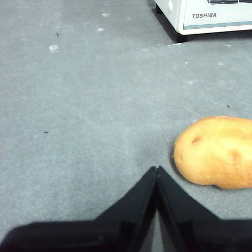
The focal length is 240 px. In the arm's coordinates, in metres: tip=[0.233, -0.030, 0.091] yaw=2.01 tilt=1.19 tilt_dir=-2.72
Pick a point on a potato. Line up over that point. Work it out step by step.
Potato: pixel (230, 152)
Going straight down, the gripper lands at: (153, 250)
Offset right in the picture ≈ 0.059 m
Offset up in the picture ≈ 0.054 m
Picture right, in the arm's axes = (cos(yaw), sin(yaw)) = (cos(2.01), sin(2.01)) = (-0.425, 0.905)
Picture up, in the arm's axes = (-sin(yaw), cos(yaw)) = (-0.905, -0.425)
Move = offset right × picture right + offset up × picture up = 0.059 × (-0.425, 0.905) + 0.054 × (-0.905, -0.425) = (-0.074, 0.030) m
Goal = tip + move = (0.233, -0.030) + (-0.074, 0.030) = (0.159, 0.000) m
Distance to move = √((-0.074)² + 0.030²) = 0.080 m
Lined up to begin with (within 0.02 m)? 0.080 ≥ 0.02, so no
